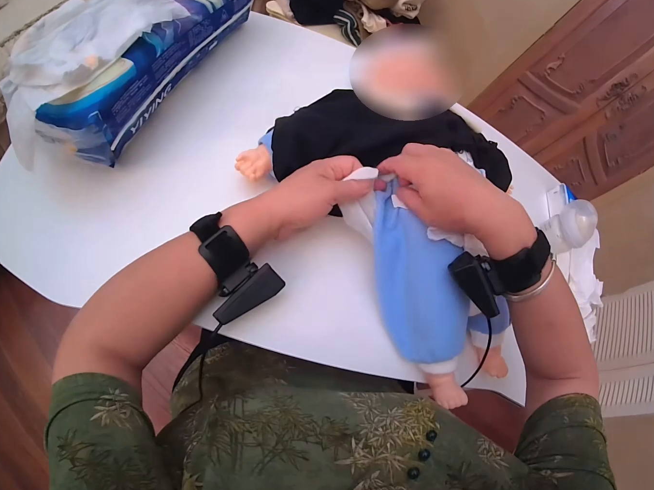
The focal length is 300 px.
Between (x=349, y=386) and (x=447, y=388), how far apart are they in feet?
0.405

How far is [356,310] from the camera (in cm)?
32.1

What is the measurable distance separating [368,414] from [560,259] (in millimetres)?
542

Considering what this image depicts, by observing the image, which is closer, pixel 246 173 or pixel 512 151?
pixel 246 173

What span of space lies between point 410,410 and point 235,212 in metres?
0.235

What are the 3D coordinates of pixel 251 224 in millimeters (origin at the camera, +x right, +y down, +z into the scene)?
(-63, -17, 245)

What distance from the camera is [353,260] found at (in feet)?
1.076

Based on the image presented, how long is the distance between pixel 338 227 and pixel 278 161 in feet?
0.316

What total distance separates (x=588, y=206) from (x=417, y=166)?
0.332 m

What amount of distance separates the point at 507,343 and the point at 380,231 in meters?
0.241

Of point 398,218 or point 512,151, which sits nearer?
point 398,218

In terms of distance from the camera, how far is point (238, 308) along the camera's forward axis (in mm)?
255

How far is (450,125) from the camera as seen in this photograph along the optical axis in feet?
1.051

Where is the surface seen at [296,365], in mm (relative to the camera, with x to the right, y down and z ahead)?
(-41, 157, 367)

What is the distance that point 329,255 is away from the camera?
324 millimetres

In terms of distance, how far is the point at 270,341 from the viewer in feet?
0.953

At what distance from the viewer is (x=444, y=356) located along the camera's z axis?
0.968ft

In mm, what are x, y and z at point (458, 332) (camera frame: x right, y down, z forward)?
(142, 96, 293)

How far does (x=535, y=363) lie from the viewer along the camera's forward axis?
233mm

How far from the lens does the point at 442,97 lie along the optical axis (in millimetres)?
317
